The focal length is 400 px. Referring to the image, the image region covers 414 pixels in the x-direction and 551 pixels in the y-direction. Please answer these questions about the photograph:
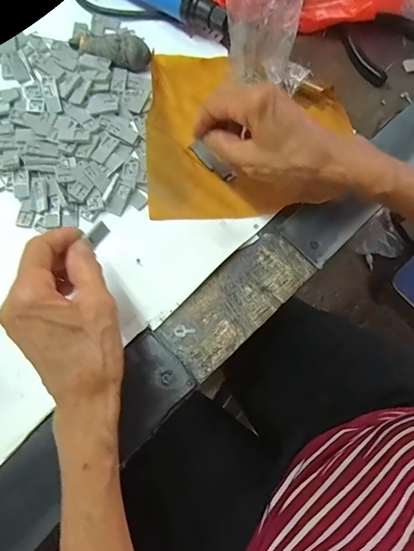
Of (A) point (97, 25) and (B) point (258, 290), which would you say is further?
(A) point (97, 25)

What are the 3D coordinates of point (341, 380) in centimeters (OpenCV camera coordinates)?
(15.1, 11.9, 44.5)

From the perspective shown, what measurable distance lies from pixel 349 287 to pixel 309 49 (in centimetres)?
75.2

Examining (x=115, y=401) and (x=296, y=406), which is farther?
(x=296, y=406)

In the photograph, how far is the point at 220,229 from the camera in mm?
342

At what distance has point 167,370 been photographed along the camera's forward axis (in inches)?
11.87

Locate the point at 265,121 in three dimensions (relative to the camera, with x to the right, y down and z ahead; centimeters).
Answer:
(4.0, -10.5, 27.0)

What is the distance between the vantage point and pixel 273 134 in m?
0.273

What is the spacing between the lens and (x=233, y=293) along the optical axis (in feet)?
1.098

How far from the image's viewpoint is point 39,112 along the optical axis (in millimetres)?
373

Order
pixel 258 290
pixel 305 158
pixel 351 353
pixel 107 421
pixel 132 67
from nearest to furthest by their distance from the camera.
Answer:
pixel 107 421
pixel 305 158
pixel 258 290
pixel 132 67
pixel 351 353

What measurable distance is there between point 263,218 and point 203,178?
0.215 ft

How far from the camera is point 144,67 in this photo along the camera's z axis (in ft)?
1.302

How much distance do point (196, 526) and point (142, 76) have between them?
44.7cm

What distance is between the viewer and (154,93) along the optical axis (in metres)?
0.385

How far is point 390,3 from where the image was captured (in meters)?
0.411

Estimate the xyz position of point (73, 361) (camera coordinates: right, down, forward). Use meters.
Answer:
(-0.073, 0.047, 0.217)

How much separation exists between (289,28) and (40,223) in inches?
10.97

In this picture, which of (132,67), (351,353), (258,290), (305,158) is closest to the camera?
(305,158)

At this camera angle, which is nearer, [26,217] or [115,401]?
[115,401]

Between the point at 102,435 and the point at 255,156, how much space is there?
0.208 meters

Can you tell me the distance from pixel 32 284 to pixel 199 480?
0.942ft

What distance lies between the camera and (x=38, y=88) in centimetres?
38.3
